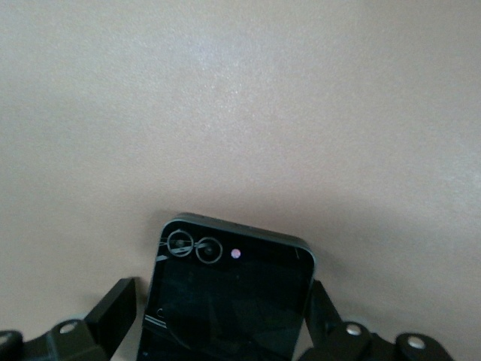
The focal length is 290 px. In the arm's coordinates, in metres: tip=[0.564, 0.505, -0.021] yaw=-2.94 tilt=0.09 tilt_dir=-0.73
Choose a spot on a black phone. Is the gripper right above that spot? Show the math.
Black phone: at (229, 301)
Where the gripper would land: (223, 287)
Gap right in the image ≈ 0.006 m
Gap up in the image ≈ 0.006 m (as if seen from straight overhead; perspective puts the point's pixel below the landing spot)
Image right, in the arm's axes = (cos(yaw), sin(yaw)) = (cos(-2.94), sin(-2.94)) = (-0.980, -0.200)
Image up, in the arm's axes = (-sin(yaw), cos(yaw)) = (0.200, -0.980)
Move = gap right × image right + gap up × image up = 0.006 × (-0.980, -0.200) + 0.006 × (0.200, -0.980) = (-0.005, -0.007) m
New position = tip + move = (0.564, 0.505) + (-0.005, -0.007) = (0.559, 0.498) m
Length of the move = √((-0.005)² + (-0.007)²) = 0.009 m
Lined up (within 0.02 m)? 0.009 < 0.02, so yes
